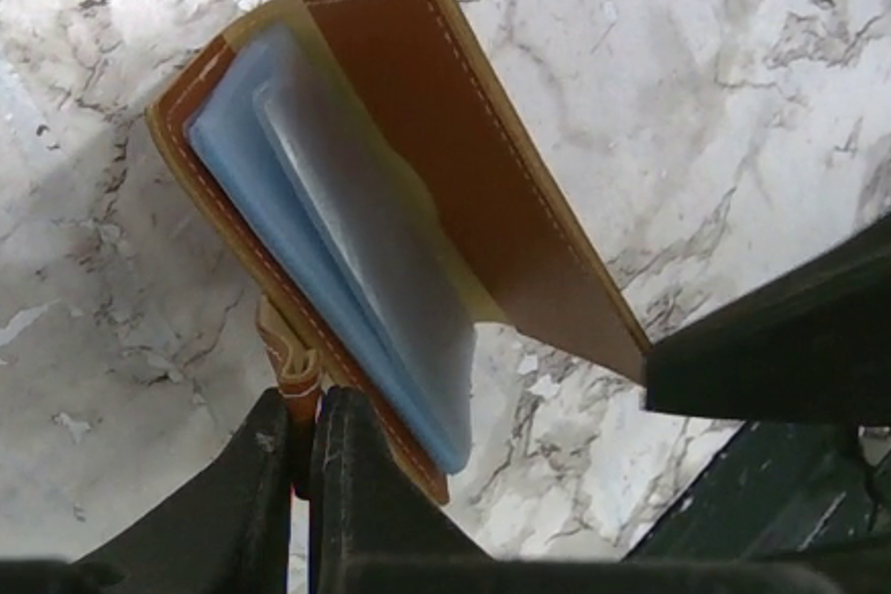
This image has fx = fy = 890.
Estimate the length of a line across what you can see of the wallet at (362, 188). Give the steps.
Real span ≈ 10.0 cm
Edges: (261, 7), (469, 377)
Apparent span = √((469 - 261)² + (377 - 7)²) = 424 px
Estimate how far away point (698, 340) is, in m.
0.15
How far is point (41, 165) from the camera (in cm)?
18.9
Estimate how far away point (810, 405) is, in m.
0.16
